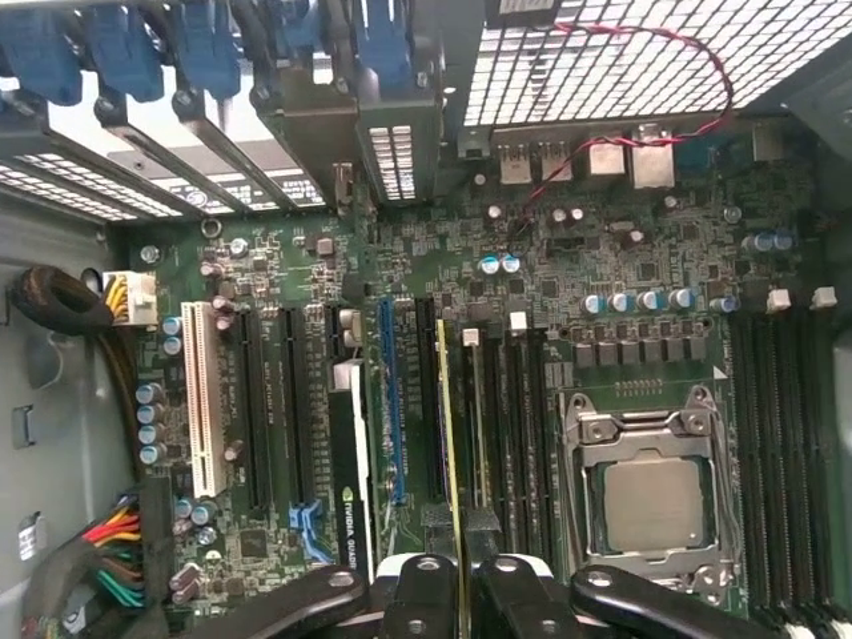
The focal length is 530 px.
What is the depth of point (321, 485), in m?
0.238
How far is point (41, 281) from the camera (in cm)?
18.4
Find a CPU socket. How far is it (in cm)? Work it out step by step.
Position in the image: (648, 493)
Endpoints: (569, 503), (731, 493)
Size in pixels = sqrt((731 - 569)^2 + (503 - 493)^2) = 162 px
True size: about 7.5 cm
Depth = focal length * true size / size in pixels = 530 * 7.5 / 162 = 24.5 cm
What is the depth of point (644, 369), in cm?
24.4
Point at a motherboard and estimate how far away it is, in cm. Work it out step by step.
Position in the image: (566, 429)
Endpoints: (138, 415), (763, 378)
Size in pixels = sqrt((763 - 138)^2 + (415 - 378)^2) = 626 px
True size: about 28.5 cm
Depth = focal length * true size / size in pixels = 530 * 28.5 / 626 = 24.1 cm
